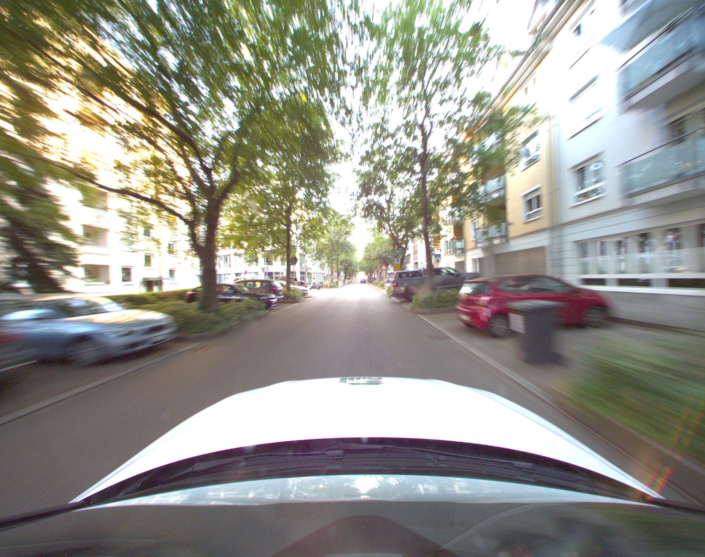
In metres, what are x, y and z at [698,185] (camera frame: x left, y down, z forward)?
(-8.19, -2.16, 6.34)

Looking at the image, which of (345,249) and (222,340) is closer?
(222,340)

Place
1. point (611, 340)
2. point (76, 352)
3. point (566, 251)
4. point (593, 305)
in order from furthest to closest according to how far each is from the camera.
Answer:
1. point (566, 251)
2. point (593, 305)
3. point (76, 352)
4. point (611, 340)

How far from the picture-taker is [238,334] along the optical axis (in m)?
8.19

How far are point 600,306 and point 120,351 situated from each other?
36.1ft

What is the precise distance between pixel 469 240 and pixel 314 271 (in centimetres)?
4689

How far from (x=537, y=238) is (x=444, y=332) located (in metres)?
9.64

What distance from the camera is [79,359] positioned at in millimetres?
5107

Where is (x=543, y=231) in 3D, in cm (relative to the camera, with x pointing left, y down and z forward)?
(-904, -218, 1285)

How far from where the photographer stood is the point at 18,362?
3743mm

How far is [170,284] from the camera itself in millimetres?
26638

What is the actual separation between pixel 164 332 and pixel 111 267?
20.6m

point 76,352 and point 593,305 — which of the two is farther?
point 593,305

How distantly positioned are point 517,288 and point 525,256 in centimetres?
1014

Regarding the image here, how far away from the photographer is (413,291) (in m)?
16.8

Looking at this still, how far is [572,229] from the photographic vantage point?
1104 centimetres

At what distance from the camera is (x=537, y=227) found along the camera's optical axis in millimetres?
13349

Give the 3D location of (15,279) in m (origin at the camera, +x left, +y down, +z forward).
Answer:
(13.43, 0.11, 10.36)

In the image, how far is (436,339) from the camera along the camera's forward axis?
21.3 ft

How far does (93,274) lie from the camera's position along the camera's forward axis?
2035 cm

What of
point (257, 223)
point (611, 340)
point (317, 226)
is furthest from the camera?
point (317, 226)

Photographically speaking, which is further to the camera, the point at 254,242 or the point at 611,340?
the point at 254,242

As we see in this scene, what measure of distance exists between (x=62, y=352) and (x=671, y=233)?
69.7ft
